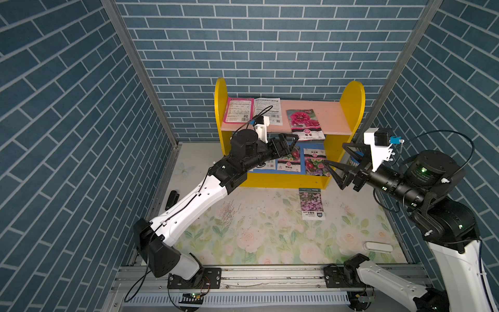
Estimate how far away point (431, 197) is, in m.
0.350
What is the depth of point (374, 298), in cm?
69.9
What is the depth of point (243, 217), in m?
0.918
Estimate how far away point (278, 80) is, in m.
0.952
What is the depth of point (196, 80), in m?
0.947
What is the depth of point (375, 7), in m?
0.732
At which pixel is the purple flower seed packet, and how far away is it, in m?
(312, 208), 0.941 m
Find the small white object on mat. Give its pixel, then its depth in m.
(382, 247), 0.806 m
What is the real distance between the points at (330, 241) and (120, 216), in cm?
89.4
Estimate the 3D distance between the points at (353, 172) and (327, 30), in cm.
67.7
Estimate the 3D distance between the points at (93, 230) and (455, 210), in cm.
98.5
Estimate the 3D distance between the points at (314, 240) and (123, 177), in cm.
85.8
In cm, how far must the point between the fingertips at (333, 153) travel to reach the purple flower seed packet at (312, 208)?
50.6
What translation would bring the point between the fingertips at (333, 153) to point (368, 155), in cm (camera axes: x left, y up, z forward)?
-8.4, -0.4, -1.5
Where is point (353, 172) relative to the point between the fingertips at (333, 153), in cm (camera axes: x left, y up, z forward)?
-0.4, -4.3, -9.7
